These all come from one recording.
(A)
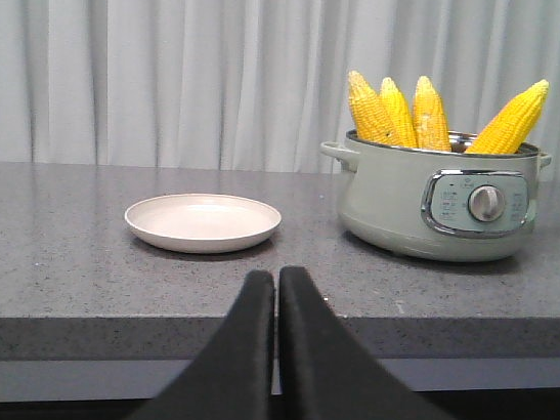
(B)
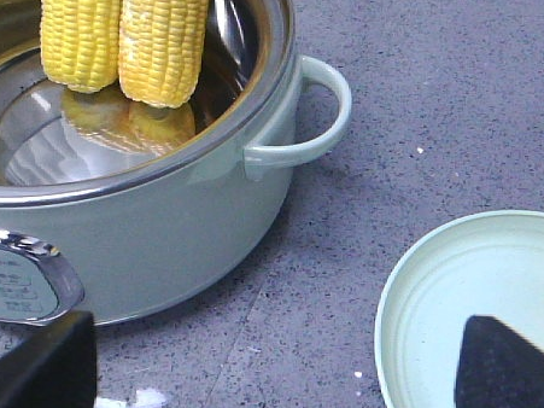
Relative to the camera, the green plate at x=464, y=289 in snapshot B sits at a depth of 362 millimetres.
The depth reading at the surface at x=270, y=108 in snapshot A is 1034 millimetres.
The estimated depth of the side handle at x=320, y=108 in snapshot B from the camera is 465 millimetres.
